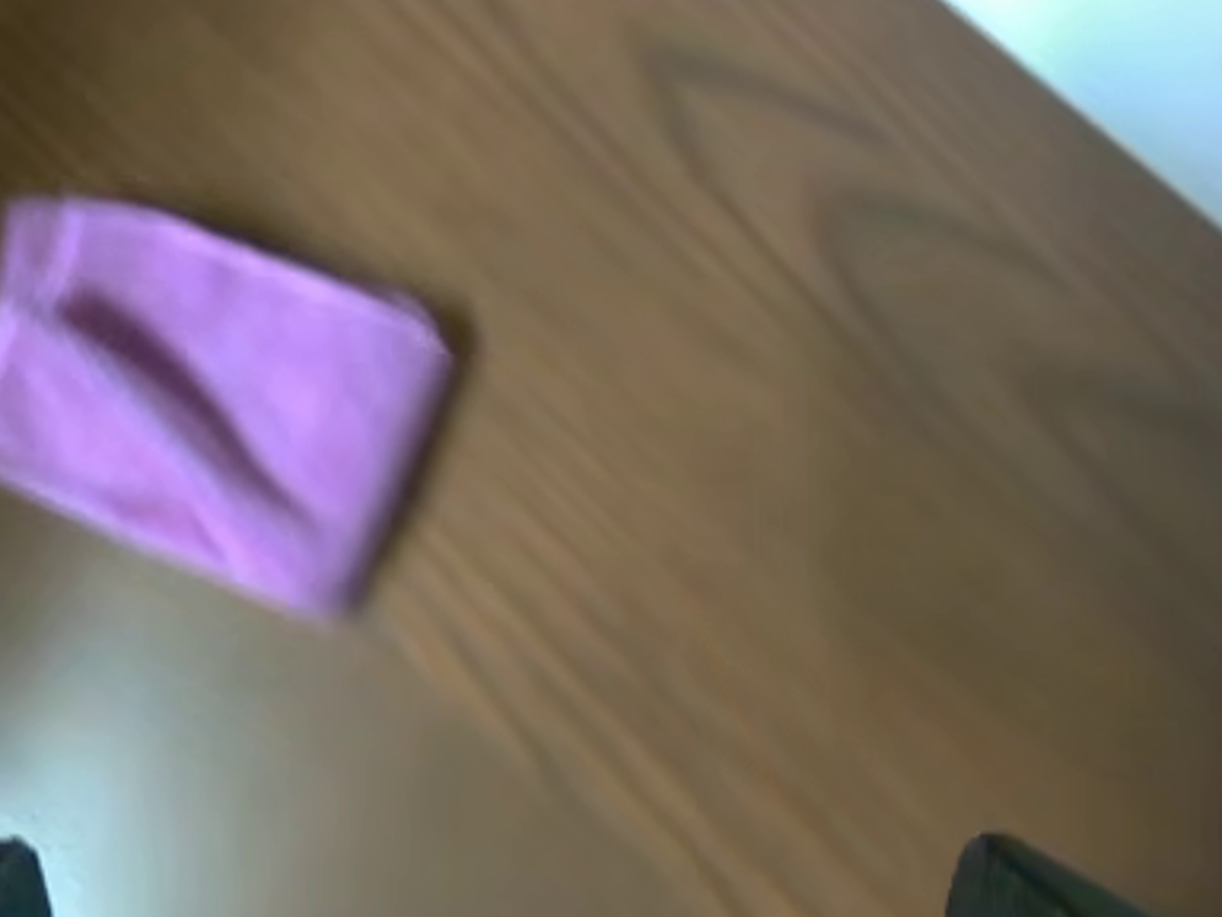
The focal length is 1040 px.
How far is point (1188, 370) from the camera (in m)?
0.418
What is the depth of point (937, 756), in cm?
39.2
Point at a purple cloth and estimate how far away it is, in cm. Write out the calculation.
Location: (198, 390)
Endpoints: (137, 545), (245, 248)
Apparent size = √((245 - 137)² + (545 - 248)²) = 316 px
Real size ≈ 11.2 cm
Depth = focal length · real size / apparent size = 1040 · 11.2 / 316 = 36.9 cm
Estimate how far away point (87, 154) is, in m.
0.394
